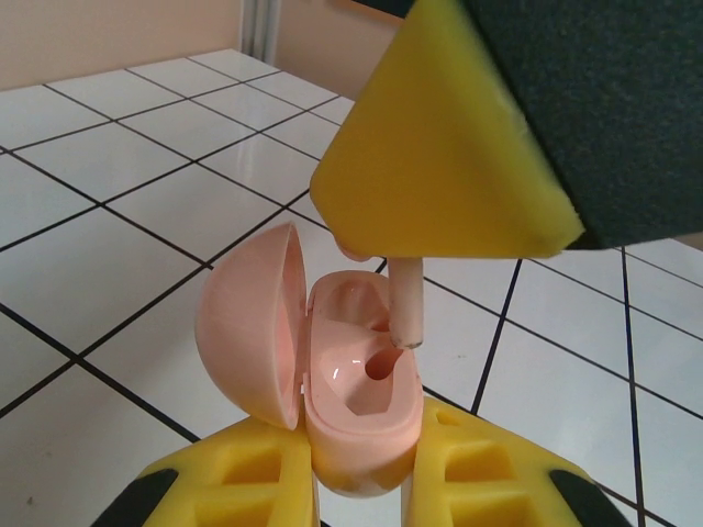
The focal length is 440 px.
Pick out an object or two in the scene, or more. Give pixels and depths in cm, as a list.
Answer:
- open charging case [357, 390]: 7.9 cm
- pink earbud [406, 302]: 7.7 cm

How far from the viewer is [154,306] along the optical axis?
0.26 metres

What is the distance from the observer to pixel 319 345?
8.1 cm

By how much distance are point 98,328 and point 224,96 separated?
14.56 inches

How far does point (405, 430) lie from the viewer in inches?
2.70

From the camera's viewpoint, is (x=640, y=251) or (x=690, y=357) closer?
(x=690, y=357)

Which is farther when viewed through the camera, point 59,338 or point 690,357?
point 690,357

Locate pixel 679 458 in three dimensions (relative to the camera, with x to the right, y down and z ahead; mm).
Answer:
(208, 121, 271)

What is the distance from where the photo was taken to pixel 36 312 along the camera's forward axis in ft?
0.80

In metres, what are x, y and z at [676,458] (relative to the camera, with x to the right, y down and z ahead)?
(0.205, 0.121, 0.270)

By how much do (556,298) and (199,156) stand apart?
1.133 ft

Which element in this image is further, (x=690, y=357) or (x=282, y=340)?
(x=690, y=357)

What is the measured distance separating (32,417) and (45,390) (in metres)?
0.01

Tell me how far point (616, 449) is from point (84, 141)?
471 mm

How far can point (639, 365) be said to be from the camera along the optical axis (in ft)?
1.08

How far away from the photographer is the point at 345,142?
6.1cm

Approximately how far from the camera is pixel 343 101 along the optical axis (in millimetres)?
603

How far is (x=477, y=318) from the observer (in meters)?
0.33
